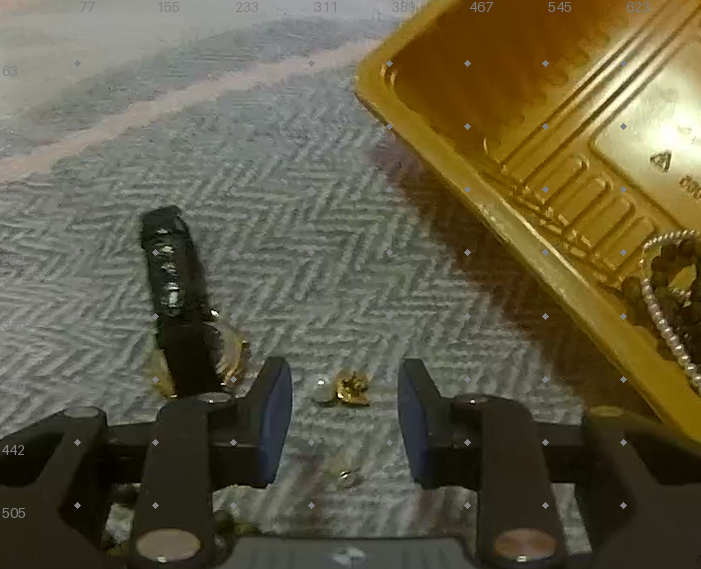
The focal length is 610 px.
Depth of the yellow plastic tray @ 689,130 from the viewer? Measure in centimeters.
Somewhere near 23.6 cm.
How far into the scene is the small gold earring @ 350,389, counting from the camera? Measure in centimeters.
19.7 cm, roughly.
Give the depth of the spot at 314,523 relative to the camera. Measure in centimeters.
Estimated at 16.5 cm.
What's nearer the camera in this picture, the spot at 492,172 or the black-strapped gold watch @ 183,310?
The black-strapped gold watch @ 183,310, by the look of it.
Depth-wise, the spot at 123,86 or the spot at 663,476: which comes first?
I'd say the spot at 663,476.
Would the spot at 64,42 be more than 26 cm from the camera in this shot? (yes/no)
Yes.
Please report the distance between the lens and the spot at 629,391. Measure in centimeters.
It's about 19.1 cm away.
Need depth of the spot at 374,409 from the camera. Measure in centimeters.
Its depth is about 19.2 cm.
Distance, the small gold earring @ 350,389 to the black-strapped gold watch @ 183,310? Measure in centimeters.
About 6.0 cm apart.
